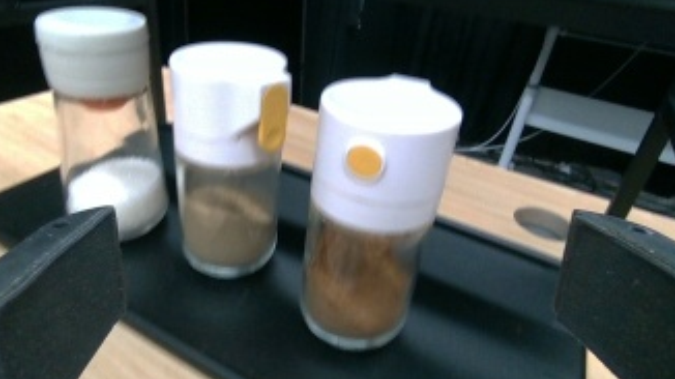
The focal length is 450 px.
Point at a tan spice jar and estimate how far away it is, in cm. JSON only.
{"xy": [228, 154], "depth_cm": 22.4}
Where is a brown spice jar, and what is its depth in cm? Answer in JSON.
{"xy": [371, 208], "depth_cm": 18.4}
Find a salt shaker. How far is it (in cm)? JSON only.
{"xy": [102, 119], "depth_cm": 25.2}
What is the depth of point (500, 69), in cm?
181.4
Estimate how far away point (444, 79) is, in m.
1.94
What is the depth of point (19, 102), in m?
0.50
